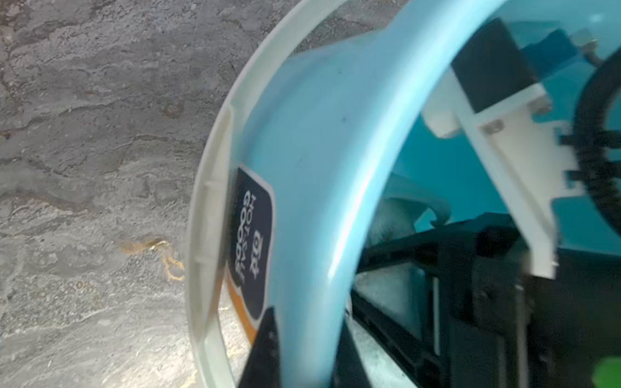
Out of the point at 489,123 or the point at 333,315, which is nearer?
the point at 333,315

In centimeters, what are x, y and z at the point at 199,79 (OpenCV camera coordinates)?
(-8.1, -7.9, 25.7)

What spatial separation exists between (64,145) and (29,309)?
93mm

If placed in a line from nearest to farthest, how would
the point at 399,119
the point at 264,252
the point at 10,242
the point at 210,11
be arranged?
the point at 399,119
the point at 264,252
the point at 10,242
the point at 210,11

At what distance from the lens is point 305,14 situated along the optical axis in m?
0.127

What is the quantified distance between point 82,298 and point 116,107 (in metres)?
0.115

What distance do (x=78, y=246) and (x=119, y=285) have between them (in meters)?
0.034

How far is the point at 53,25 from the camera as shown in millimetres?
224

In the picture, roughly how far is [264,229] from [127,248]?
0.583 feet

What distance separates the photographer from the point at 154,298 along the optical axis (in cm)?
25.6

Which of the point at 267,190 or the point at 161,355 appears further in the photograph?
the point at 161,355

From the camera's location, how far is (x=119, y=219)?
246 millimetres

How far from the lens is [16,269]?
230 millimetres

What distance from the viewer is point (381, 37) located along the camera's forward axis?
0.256ft

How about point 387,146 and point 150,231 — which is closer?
point 387,146

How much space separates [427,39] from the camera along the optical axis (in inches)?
2.75

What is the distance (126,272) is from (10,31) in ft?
0.526

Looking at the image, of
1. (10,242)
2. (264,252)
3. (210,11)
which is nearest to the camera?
(264,252)

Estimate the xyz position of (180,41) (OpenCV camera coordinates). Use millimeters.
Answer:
(-95, -103, 251)

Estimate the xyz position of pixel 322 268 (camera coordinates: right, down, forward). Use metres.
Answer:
(0.002, 0.012, 0.071)

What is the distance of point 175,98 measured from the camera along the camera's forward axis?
253mm

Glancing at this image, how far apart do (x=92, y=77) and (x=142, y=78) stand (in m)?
0.031

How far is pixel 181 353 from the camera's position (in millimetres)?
262
